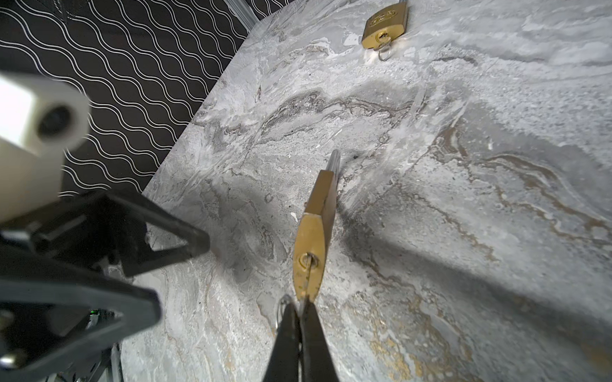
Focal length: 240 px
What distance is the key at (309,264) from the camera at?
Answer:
Somewhere near 119 mm.
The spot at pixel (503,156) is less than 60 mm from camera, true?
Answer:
No
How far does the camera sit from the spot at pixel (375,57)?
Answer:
Somewhere near 271 mm.
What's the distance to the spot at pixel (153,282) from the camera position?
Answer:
Approximately 333 mm.
